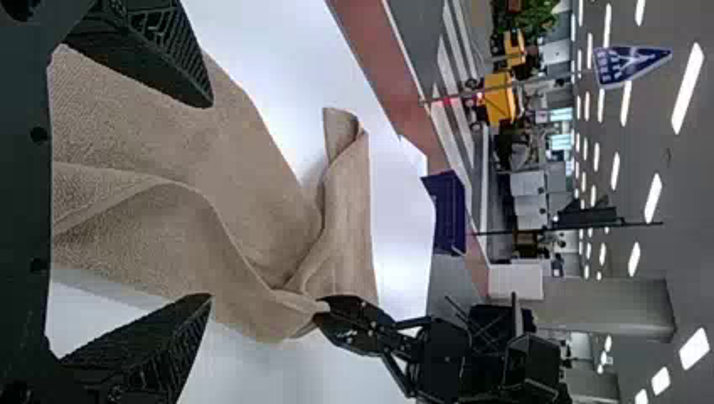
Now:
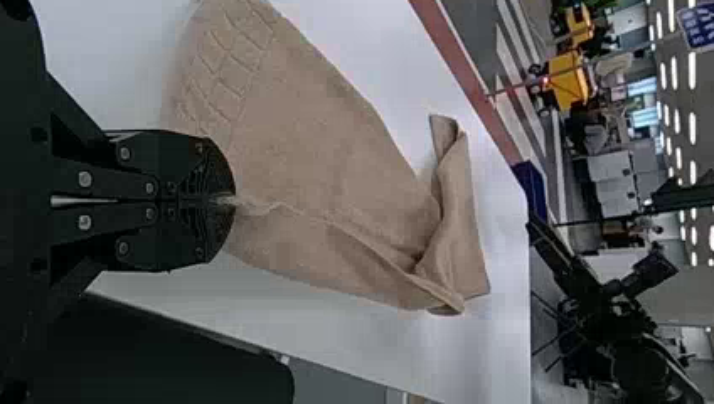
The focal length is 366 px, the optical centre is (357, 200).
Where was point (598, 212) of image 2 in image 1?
[514, 225]
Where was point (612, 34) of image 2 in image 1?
[541, 62]
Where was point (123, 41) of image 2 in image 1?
out of view
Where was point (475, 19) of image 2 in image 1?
[420, 25]
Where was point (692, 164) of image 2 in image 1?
[593, 188]
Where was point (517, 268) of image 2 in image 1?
[418, 284]
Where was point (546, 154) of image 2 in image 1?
[474, 166]
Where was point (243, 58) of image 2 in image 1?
out of view
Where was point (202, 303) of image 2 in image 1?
out of view
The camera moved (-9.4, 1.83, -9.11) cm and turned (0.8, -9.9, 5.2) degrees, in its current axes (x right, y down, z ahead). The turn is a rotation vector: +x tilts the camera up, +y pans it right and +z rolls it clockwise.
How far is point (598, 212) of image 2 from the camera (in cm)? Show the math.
In image 1: (514, 225)
Lens distortion: small
With the camera's turn undone = (514, 225) rotated by (-0.8, 9.9, -5.2) degrees = (598, 214)
Parallax in y = 214 - 212 = 2 px, too small to triangulate
Depth ≈ 824.1 cm
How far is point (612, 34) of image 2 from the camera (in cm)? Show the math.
In image 1: (541, 62)
Lens distortion: small
With the camera's turn undone = (541, 62) rotated by (-0.8, 9.9, -5.2) degrees = (612, 32)
Parallax in y = 32 - 34 = -2 px, too small to triangulate
Depth ≈ 793.2 cm
